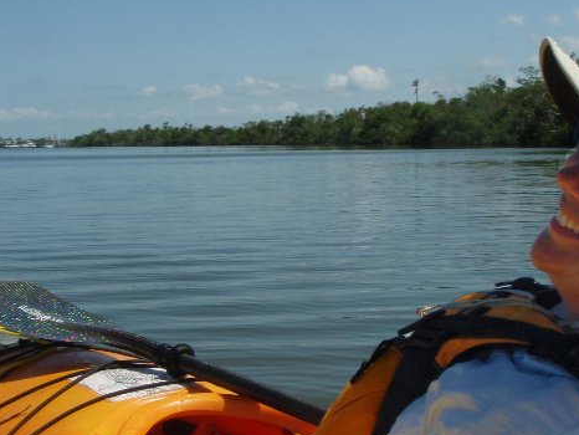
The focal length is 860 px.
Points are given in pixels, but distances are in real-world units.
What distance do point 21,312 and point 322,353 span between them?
2.91 m

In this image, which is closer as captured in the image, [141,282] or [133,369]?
[133,369]

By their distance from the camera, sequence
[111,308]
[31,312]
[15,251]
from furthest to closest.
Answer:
[15,251] → [111,308] → [31,312]

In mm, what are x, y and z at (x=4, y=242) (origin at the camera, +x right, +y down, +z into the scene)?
(-4298, 385, 13000)

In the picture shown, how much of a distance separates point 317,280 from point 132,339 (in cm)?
574

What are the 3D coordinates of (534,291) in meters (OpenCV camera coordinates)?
(0.48, 0.15, 1.69)

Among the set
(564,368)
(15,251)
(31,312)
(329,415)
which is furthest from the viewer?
(15,251)

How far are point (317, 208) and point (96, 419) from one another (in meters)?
14.6

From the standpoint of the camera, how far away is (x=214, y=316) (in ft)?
25.9

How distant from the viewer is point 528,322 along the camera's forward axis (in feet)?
4.23

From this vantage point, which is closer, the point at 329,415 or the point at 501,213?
the point at 329,415

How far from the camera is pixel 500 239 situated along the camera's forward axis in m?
12.1

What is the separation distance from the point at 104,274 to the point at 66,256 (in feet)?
5.20

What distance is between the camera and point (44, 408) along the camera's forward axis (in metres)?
3.24

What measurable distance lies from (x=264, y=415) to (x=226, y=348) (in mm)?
3766

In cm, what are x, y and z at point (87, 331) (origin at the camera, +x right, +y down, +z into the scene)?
(-93, 53, 399)

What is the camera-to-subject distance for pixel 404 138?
73681mm

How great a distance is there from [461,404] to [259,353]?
224 inches

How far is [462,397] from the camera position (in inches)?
44.8

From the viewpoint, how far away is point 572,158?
1.40 m

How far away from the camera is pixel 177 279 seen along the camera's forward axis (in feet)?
31.8

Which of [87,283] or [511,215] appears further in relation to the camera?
[511,215]

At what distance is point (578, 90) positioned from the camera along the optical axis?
1.28m
